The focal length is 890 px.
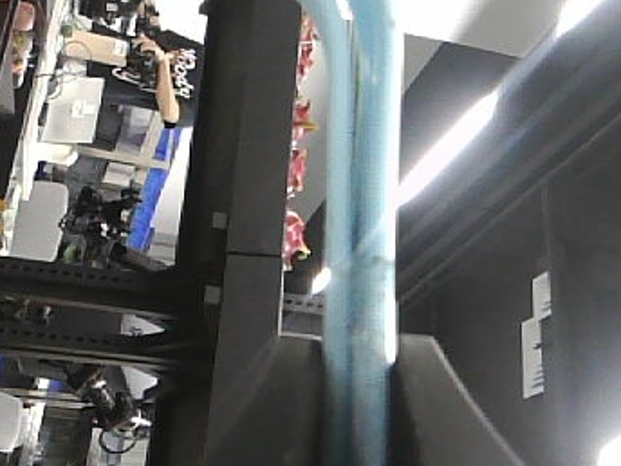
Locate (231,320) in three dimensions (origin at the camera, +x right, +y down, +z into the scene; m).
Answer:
(-0.128, 0.142, 1.479)

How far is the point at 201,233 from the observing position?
192.1cm

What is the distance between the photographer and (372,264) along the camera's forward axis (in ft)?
0.402

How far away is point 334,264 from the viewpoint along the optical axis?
0.116m

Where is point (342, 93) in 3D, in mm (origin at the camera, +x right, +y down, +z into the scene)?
(4, -20, 126)

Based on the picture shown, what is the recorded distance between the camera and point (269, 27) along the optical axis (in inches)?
68.60

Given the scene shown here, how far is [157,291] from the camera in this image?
1840 mm

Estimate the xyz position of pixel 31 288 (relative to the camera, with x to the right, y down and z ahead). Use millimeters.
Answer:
(-543, 106, 1794)

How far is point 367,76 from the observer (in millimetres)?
128

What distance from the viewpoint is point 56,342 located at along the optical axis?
1.741 metres

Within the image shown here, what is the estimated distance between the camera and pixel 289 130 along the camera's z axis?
64.62 inches

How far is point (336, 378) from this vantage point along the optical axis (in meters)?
0.110
